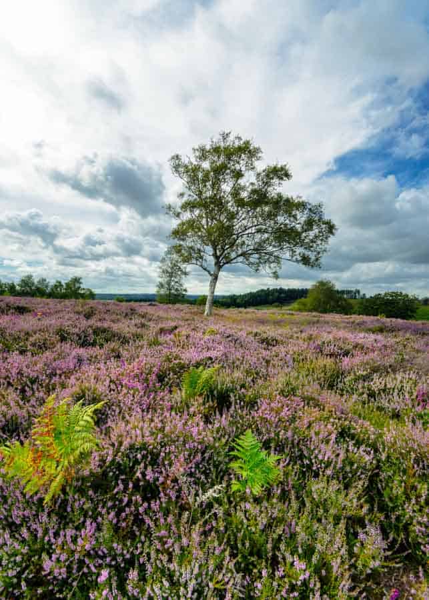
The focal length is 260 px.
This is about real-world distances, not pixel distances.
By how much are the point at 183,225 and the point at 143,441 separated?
1678 cm

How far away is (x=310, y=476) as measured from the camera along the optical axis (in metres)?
2.47

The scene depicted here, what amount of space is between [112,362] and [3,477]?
263 centimetres

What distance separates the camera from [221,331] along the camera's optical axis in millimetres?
8062

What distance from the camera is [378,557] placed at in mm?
1727

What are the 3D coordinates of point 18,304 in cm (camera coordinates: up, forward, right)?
(-19, 1116, -851)

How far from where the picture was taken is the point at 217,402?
365cm

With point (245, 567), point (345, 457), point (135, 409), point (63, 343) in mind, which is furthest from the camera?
point (63, 343)

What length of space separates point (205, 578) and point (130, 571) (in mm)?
464

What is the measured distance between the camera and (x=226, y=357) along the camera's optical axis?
17.7ft

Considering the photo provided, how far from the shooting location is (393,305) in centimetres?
5519

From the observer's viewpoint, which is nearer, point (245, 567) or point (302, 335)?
point (245, 567)

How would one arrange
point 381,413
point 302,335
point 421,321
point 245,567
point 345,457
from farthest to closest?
point 421,321 → point 302,335 → point 381,413 → point 345,457 → point 245,567

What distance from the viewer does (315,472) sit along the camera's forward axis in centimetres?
254

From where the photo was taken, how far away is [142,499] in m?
2.17

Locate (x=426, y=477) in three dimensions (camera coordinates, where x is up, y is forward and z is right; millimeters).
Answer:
(-1617, 2338, 1930)

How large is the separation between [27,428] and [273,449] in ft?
9.08

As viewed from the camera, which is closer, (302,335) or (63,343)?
(63,343)

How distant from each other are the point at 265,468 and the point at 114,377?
269 cm

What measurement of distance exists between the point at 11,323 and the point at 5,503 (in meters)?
6.52

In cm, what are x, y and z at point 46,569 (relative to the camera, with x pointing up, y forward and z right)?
(-173, 166, -108)

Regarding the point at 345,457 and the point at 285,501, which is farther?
the point at 345,457

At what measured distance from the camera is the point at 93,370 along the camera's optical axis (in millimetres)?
4266
